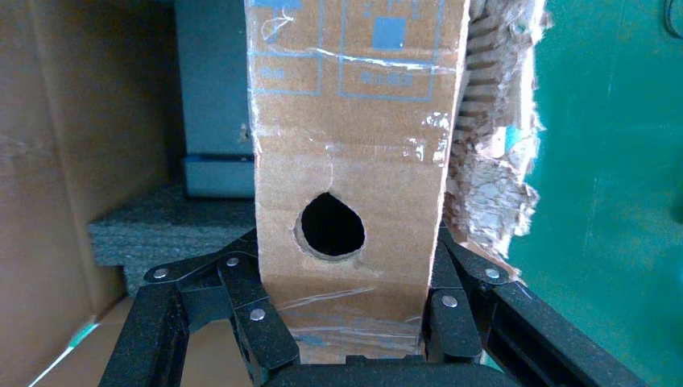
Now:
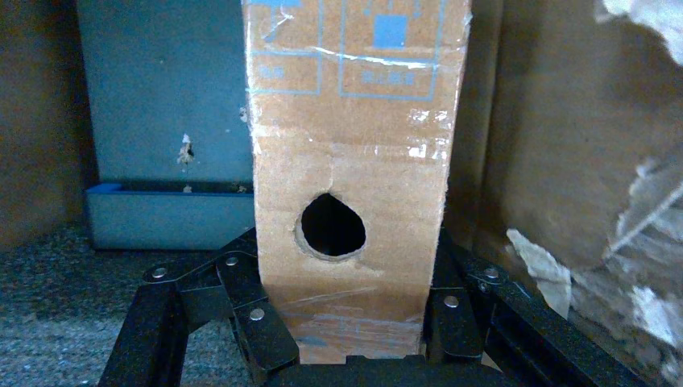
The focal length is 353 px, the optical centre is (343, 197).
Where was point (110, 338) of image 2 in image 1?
[211, 238]
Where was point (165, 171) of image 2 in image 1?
[230, 147]
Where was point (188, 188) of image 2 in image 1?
[245, 159]
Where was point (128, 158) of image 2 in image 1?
[206, 139]
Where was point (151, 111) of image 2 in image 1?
[222, 109]
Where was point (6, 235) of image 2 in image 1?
[132, 189]
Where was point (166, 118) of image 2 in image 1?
[231, 113]
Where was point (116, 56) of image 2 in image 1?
[201, 75]
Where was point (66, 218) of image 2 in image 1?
[160, 182]
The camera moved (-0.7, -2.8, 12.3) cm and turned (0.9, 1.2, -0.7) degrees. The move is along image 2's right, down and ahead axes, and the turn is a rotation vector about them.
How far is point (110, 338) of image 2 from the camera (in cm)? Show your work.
Match in image 1: (211, 238)
Lens distortion: small
With the camera's turn undone = (211, 238) rotated by (-0.9, -1.2, 0.7) degrees = (202, 242)
Shift in y = 242 − 338 = -96 px
Pixels from centre = 242 − 197 = 45 px
Depth = (focal length × move down − pixels from centre × move ahead) ÷ shift = (353 × (-2.8) − 45 × 12.3) ÷ (-96) = (-988.4 − 553.5) ÷ (-96) = -1541.9 ÷ (-96) = 16.1 cm
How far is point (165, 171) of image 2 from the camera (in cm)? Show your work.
Match in image 1: (230, 147)
Lens distortion: small
With the camera's turn undone = (230, 147) rotated by (-0.9, -1.2, 0.7) degrees = (223, 151)
Shift in x = 223 − 165 = 58 px
Pixels from centre = 223 − 343 = -120 px
Depth = (focal length × move right − pixels from centre × move ahead) ÷ shift = (353 × (-0.7) − (-120) × 12.3) ÷ 58 = (-247.1 − (-1476)) ÷ 58 = 1228.9 ÷ 58 = 21.2 cm
